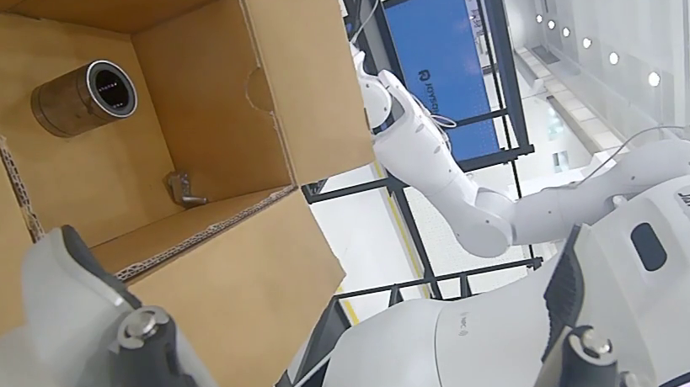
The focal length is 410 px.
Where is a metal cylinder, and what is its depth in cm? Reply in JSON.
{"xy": [96, 94], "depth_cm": 32.6}
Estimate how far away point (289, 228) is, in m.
0.411
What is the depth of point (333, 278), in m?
0.455
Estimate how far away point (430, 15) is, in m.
2.976
